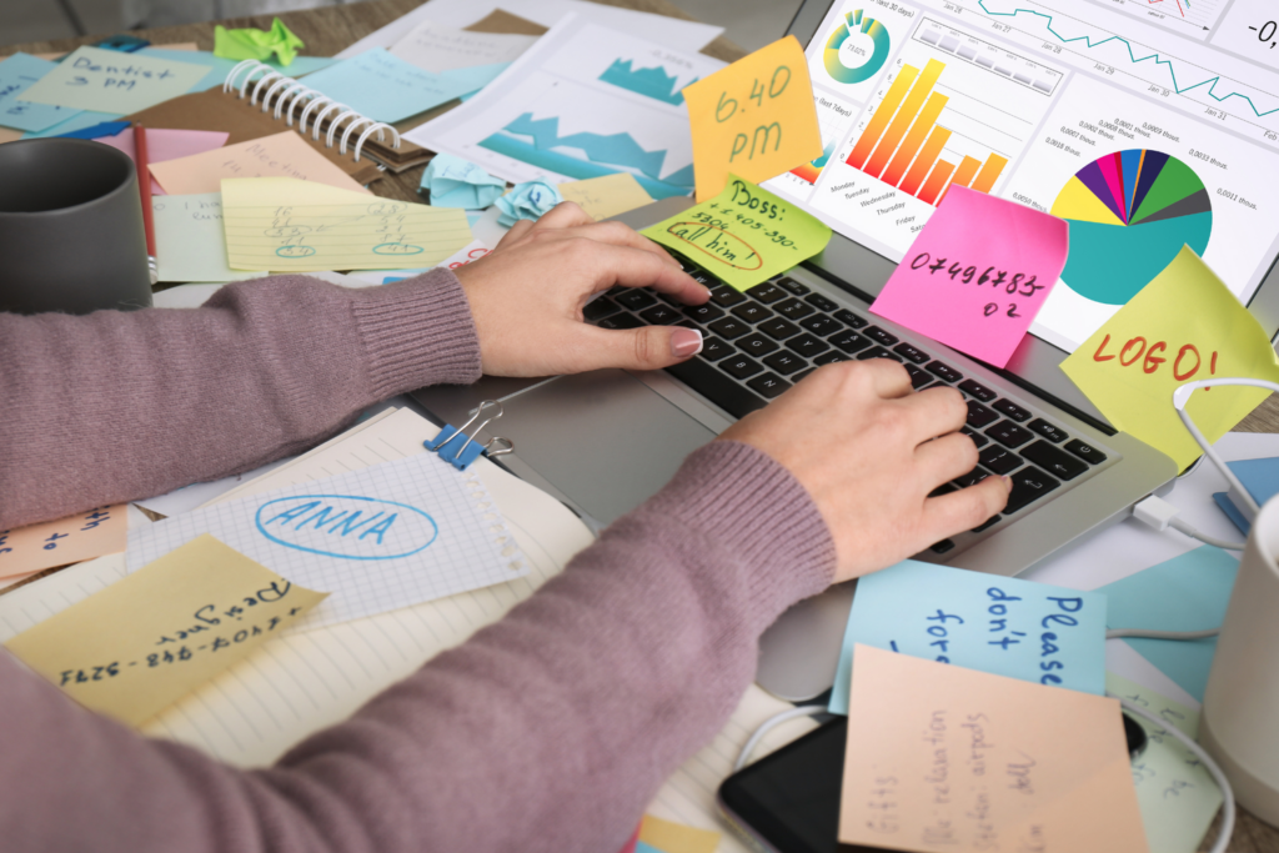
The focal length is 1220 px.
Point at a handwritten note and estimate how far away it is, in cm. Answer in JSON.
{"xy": [360, 536], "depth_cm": 40.4}
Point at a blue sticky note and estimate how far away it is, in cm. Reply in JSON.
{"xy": [978, 627], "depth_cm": 38.5}
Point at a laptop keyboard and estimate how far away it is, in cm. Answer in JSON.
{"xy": [841, 332], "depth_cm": 49.8}
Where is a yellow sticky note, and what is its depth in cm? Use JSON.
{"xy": [332, 229], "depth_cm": 57.5}
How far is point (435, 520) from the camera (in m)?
0.410
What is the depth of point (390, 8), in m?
0.792
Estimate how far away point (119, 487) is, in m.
0.421
